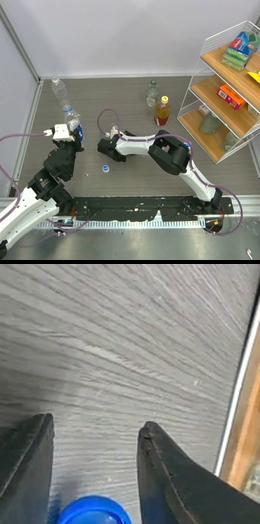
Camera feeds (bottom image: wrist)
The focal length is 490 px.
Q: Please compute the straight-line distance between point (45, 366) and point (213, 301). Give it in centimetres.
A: 14.4cm.
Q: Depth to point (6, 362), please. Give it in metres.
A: 0.127m.
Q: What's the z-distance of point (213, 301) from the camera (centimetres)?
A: 26.2cm.
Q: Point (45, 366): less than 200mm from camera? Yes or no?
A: Yes.
